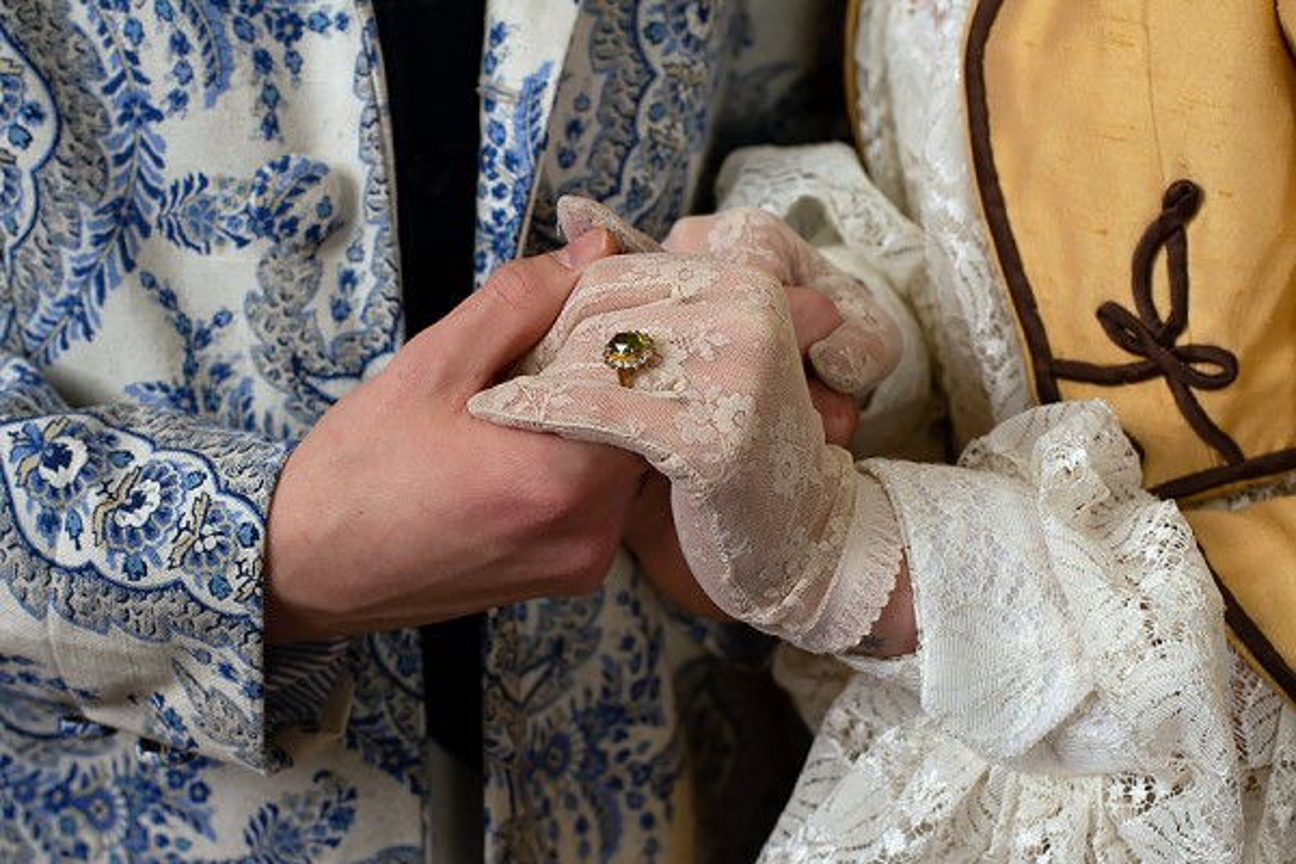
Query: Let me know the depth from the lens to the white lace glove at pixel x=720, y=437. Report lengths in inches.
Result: 24.3
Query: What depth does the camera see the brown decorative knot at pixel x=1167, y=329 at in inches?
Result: 27.8
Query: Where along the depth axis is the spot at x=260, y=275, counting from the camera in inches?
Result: 29.4
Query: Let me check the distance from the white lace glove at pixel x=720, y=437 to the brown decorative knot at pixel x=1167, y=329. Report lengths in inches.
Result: 6.7
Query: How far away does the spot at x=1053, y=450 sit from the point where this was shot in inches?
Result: 27.4
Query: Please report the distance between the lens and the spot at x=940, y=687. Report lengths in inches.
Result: 26.4
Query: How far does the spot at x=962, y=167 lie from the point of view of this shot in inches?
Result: 29.8
